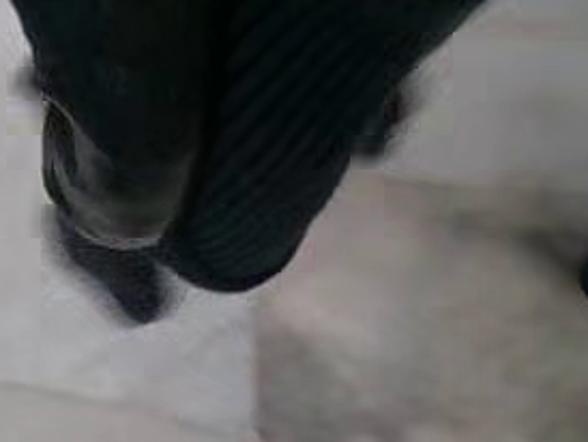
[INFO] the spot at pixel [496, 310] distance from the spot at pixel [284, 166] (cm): 60.0
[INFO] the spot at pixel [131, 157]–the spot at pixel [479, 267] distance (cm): 59.1
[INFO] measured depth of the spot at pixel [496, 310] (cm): 65.0
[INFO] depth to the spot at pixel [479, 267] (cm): 64.0
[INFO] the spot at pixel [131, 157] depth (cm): 6.8
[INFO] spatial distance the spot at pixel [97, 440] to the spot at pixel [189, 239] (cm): 60.3
